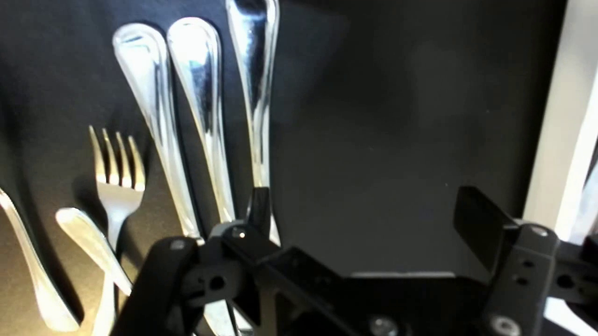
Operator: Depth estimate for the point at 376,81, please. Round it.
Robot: approximately 0.17 meters
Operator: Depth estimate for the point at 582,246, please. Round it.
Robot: approximately 0.11 meters
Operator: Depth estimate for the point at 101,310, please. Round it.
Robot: approximately 0.23 meters
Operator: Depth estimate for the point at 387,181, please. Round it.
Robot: approximately 0.20 meters
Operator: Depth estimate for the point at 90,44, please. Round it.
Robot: approximately 0.15 meters
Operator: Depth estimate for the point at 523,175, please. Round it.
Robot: approximately 0.21 meters
